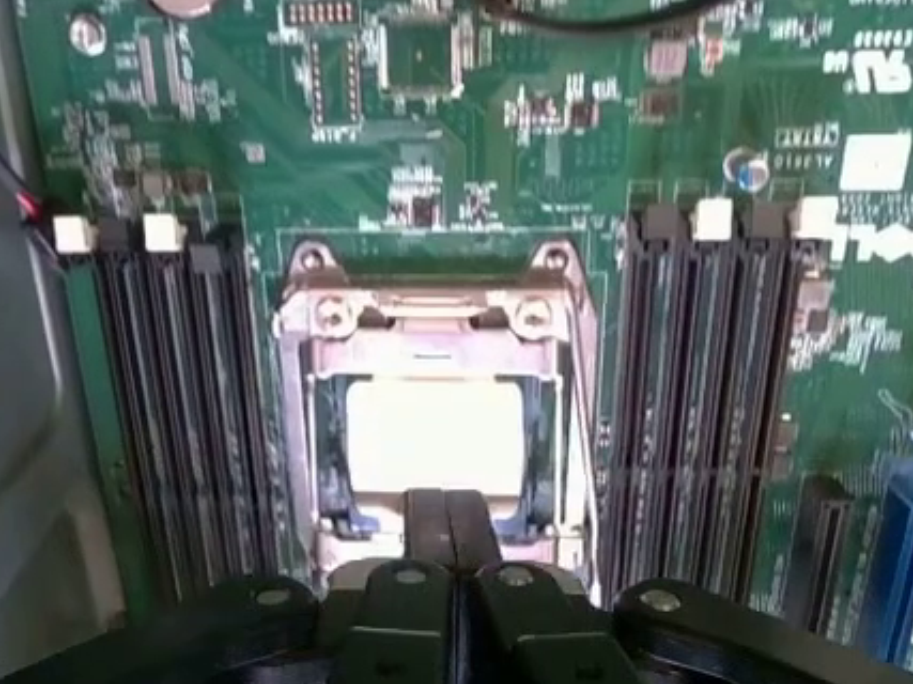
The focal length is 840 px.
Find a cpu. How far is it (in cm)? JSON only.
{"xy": [432, 428], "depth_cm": 20.5}
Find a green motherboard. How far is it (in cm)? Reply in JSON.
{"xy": [400, 37], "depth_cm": 18.0}
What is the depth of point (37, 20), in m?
0.186
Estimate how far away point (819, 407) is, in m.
0.202
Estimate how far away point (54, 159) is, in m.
0.198
